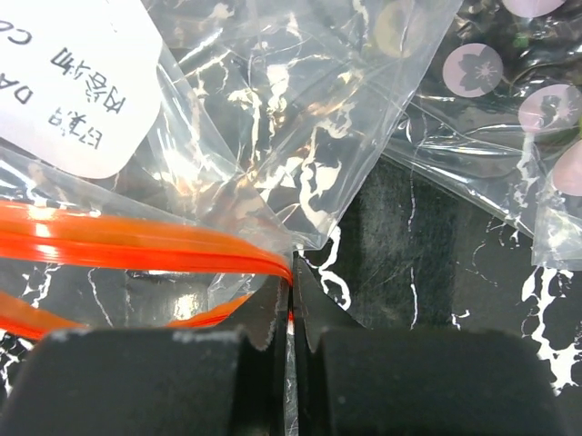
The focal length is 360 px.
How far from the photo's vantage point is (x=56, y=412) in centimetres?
2.9

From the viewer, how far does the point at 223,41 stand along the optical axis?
20.0cm

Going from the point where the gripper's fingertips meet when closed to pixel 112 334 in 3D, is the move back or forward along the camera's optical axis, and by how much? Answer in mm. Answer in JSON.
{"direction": "back", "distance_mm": 115}

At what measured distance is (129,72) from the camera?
0.203 m

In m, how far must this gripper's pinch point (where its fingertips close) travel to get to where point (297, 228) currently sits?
0.066

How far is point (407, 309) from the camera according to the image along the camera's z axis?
217 mm

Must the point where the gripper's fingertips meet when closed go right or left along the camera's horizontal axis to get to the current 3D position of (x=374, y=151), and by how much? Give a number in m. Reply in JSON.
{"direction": "right", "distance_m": 0.047}

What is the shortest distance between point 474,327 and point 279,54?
0.653ft

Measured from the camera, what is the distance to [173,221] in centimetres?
21.4

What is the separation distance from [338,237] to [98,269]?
0.502 feet

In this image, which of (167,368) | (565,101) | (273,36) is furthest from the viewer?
(273,36)

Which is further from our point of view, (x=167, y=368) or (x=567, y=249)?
(x=567, y=249)

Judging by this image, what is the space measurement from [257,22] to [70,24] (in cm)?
10.6

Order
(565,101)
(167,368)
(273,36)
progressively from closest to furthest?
(167,368) < (565,101) < (273,36)

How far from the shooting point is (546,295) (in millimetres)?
211

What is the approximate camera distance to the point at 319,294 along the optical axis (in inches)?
4.06

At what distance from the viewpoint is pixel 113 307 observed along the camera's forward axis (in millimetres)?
228

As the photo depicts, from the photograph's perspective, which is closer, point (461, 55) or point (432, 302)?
point (461, 55)

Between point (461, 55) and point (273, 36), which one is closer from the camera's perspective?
point (461, 55)

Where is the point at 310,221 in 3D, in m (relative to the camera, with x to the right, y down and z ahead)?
(0.009, 0.000, 0.213)

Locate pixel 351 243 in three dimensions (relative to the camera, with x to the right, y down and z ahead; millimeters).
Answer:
(34, 13, 213)

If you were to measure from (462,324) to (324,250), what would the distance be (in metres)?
0.097

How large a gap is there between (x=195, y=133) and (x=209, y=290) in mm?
96

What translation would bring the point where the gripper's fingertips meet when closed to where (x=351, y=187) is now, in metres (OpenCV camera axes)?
(0.035, -0.039, 0.059)

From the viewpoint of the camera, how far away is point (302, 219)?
0.698 feet

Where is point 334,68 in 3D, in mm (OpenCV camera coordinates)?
(22, -86, 198)

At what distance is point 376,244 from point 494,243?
0.069 metres
